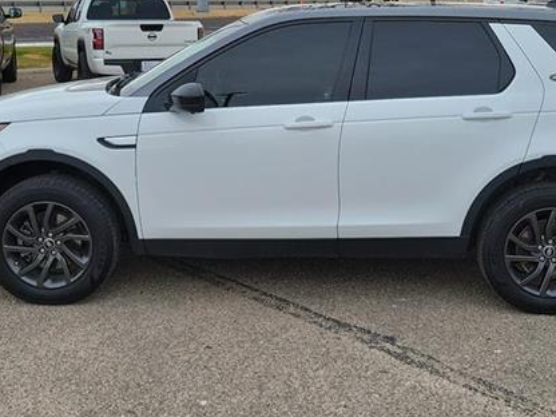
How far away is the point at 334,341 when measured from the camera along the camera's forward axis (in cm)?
408

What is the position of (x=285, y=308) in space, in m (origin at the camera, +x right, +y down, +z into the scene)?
(0.04, 0.57, 4.50)

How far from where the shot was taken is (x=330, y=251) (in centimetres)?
444

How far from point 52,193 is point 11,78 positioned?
1041 cm

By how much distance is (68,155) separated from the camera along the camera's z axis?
4.35 meters

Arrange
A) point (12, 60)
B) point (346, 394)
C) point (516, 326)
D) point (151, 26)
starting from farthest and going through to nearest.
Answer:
point (12, 60), point (151, 26), point (516, 326), point (346, 394)

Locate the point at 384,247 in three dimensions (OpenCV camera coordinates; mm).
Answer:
(604, 223, 4413)

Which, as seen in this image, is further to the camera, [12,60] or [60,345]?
[12,60]

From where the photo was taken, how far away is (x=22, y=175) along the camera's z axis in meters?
4.58

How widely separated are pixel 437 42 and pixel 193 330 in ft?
6.93

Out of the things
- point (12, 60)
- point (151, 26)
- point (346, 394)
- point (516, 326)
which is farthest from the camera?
point (12, 60)

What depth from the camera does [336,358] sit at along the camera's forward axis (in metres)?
3.88

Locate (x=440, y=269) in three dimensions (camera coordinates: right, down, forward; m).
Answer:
(1.08, 0.40, 5.15)

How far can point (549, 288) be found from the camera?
4396mm

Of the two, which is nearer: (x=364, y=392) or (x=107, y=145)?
(x=364, y=392)

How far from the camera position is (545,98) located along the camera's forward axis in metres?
4.24

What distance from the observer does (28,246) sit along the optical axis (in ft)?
14.6

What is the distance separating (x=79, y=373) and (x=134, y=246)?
37.1 inches

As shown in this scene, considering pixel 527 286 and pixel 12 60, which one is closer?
pixel 527 286

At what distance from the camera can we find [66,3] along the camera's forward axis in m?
43.6

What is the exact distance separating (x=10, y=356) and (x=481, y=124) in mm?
2734

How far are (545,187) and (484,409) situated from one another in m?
1.44

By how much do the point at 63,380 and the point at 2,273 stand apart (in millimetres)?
1071
